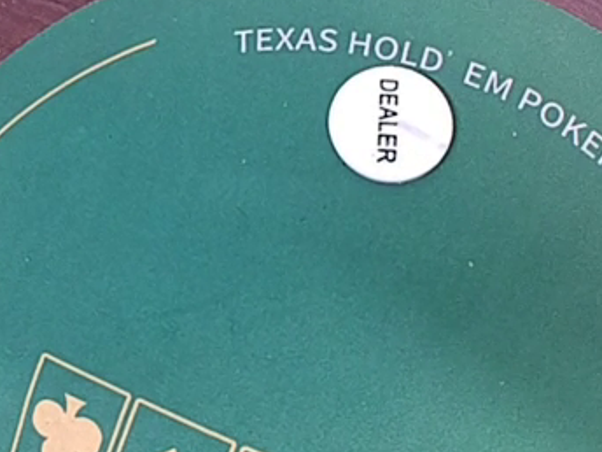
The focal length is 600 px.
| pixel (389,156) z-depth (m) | 0.220 |
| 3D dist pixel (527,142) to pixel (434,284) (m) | 0.067 |
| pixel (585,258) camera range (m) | 0.207 |
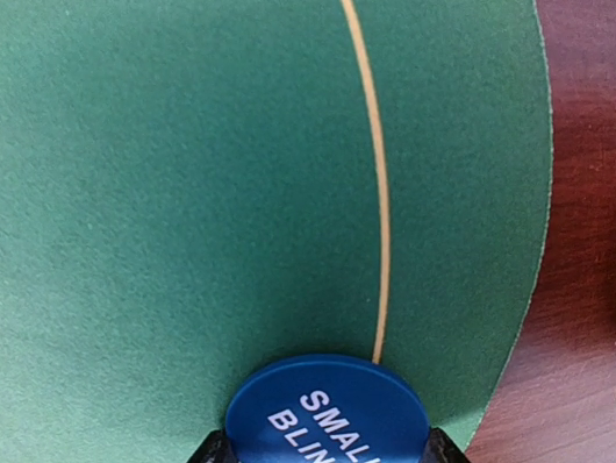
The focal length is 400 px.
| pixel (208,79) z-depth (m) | 0.063 |
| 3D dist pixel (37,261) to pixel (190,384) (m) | 0.046 |
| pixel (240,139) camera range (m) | 0.067 |
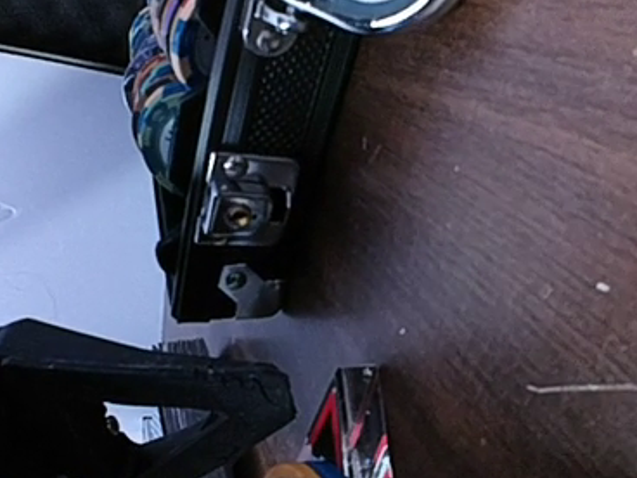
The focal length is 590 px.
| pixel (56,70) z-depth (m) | 0.396 |
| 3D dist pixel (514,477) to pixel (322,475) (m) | 0.041 |
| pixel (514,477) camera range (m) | 0.081 |
